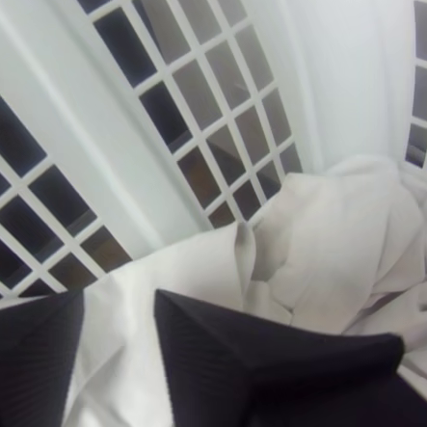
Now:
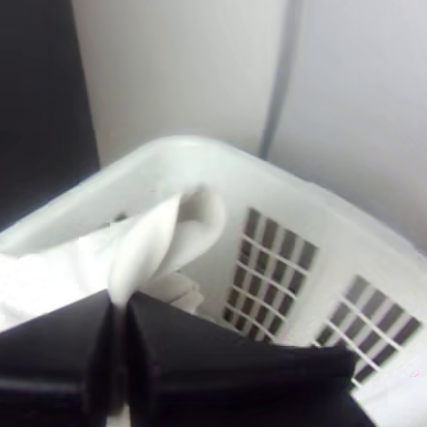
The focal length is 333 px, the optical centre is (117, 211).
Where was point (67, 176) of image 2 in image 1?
hidden
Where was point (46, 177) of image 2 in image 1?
hidden
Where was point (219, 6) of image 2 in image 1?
out of view
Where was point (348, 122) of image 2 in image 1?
out of view
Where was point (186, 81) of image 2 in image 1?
out of view
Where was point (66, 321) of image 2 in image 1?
on the gripper
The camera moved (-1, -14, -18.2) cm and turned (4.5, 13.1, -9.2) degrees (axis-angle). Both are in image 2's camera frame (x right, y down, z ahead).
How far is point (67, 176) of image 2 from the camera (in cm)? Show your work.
In image 1: hidden, so can't triangulate
Depth by eye ≈ 87.7 cm
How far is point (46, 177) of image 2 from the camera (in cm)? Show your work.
In image 1: hidden, so can't triangulate
Depth by eye ≈ 82.4 cm
